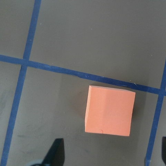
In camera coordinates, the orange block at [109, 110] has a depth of 211 mm.
